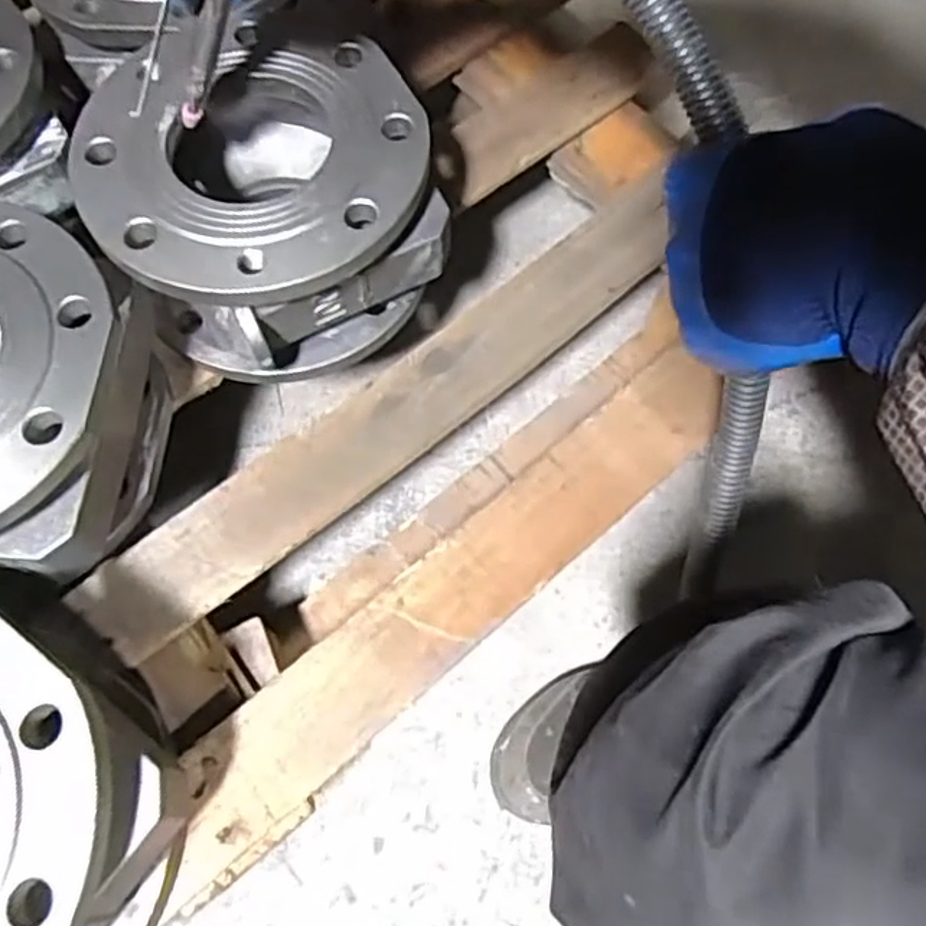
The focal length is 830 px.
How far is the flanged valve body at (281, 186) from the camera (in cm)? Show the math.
Endpoints: (75, 205), (447, 205)
True size: about 24.6 cm
Size in the image = 447 - 75 = 372 px
Depth = focal length * true size / size in the image = 830 * 24.6 / 372 = 54.9 cm
